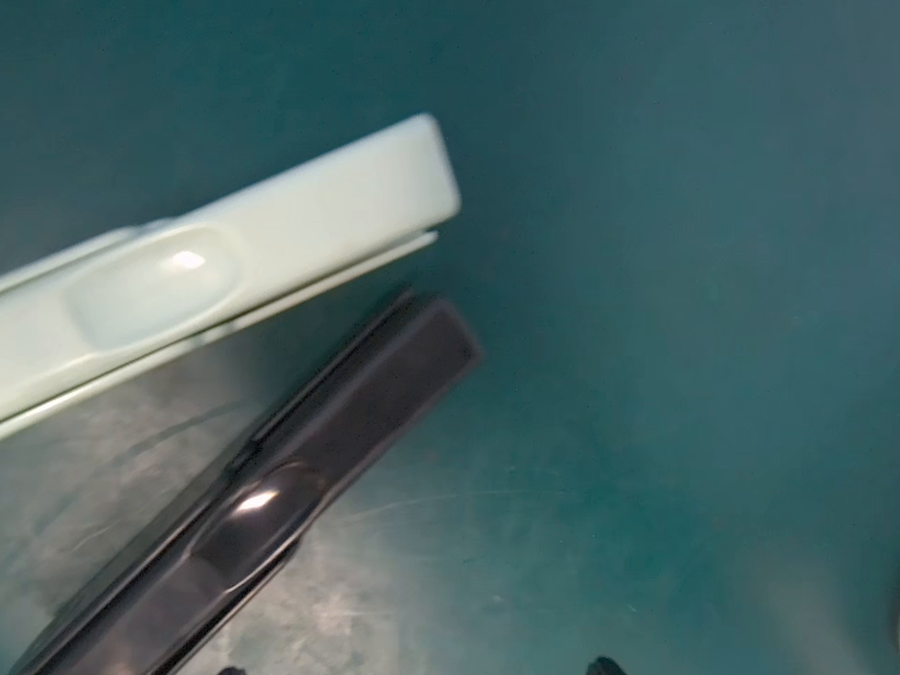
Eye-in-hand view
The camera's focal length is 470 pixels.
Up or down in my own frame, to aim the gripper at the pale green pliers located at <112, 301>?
Up

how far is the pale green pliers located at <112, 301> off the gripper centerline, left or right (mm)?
Left by 61 mm

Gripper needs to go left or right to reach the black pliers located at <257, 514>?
Left

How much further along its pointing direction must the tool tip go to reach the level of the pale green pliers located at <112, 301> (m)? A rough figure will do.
0.03 m

